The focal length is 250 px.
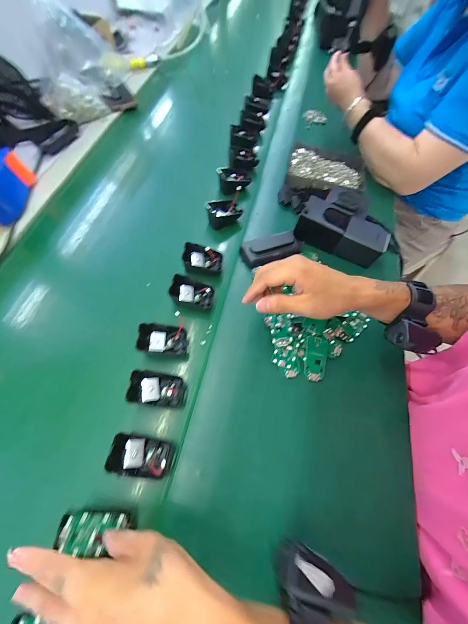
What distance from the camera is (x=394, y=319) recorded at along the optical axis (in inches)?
12.76

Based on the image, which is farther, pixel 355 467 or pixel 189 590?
pixel 355 467

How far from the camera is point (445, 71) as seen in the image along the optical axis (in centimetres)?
50.5

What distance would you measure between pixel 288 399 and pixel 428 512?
0.202m

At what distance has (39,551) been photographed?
0.680 feet

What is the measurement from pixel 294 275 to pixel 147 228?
1007 mm

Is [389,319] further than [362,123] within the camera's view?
No

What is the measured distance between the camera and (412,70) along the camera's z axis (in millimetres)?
612

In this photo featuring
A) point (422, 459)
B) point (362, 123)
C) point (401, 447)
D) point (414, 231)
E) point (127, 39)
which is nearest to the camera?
point (422, 459)

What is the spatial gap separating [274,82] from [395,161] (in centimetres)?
49.7

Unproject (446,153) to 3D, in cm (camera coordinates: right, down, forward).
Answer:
(43.0, -32.0, 51.4)

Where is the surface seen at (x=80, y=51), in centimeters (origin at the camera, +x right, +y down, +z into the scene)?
(-35.1, -59.5, 58.2)

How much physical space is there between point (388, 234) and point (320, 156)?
24.3 cm

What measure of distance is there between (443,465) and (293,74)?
1.083 meters

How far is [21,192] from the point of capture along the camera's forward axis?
1.639ft

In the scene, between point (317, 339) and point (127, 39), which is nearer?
point (317, 339)

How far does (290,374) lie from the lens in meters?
0.368

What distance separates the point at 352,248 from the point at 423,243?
44.6 centimetres

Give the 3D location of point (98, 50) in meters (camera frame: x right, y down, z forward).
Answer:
(-0.307, -0.594, 0.580)

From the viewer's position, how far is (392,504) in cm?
33.1

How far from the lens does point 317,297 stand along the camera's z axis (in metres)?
0.291

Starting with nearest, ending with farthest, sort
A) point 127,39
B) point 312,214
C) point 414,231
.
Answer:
1. point 312,214
2. point 414,231
3. point 127,39

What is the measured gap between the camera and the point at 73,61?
576 mm
